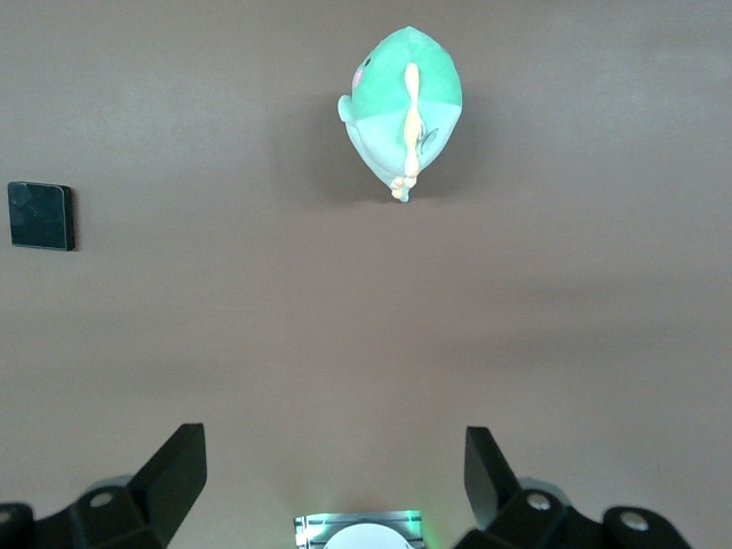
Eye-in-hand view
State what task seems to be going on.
The gripper seems to be getting ready to pick up an object from the surface.
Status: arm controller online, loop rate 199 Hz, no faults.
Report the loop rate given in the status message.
199 Hz
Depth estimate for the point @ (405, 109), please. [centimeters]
37.9 centimeters
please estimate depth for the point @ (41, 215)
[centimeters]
56.7 centimeters
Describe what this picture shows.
A robot gripper's two black fingers reach over a plain greyish-brown surface holding a teal plush toy and a small dark square object, with a shiny device partly visible at the bottom edge.
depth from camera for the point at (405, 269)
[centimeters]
59.4 centimeters
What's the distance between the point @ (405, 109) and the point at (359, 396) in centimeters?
40.7 centimeters
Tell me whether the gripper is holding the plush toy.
No, it isn't.
